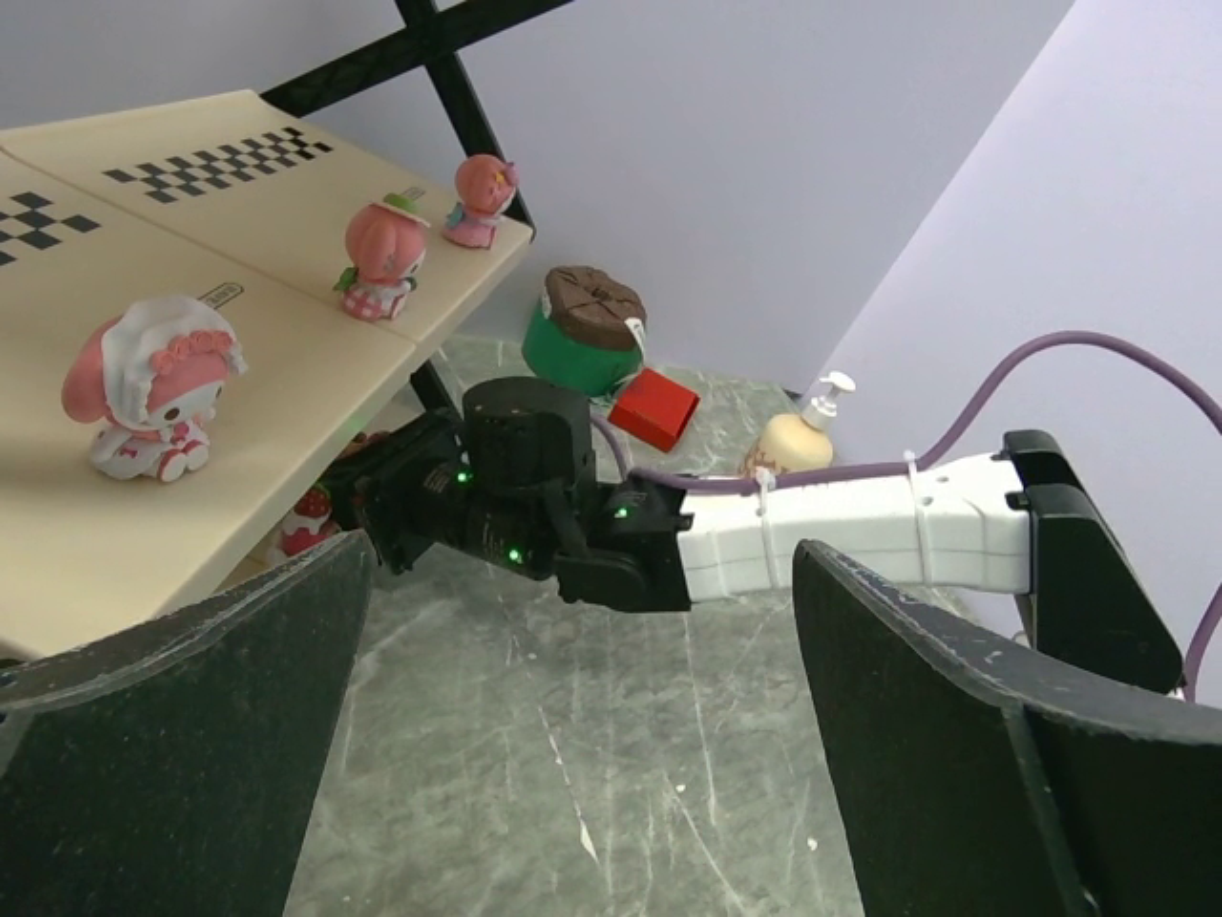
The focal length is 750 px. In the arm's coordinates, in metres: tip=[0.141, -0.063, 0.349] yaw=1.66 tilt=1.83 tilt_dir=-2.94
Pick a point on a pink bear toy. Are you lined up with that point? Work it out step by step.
Pink bear toy: pixel (149, 373)
Going straight down, the gripper lands at: (426, 819)
Gap right in the image ~ -0.121 m
Gap up in the image ~ 0.088 m
Image right, in the arm's axes = (cos(yaw), sin(yaw)) = (cos(1.66), sin(1.66)) = (-0.089, 0.996)
Image up, in the arm's axes = (-sin(yaw), cos(yaw)) = (-0.996, -0.089)
Move = gap right * image right + gap up * image up = -0.121 * (-0.089, 0.996) + 0.088 * (-0.996, -0.089) = (-0.077, -0.128) m
New position = tip + move = (0.141, -0.063) + (-0.077, -0.128) = (0.064, -0.191) m
Length of the move = sqrt((-0.077)**2 + (-0.128)**2) = 0.149 m
Lined up (within 0.02 m)? 0.149 >= 0.02, so no
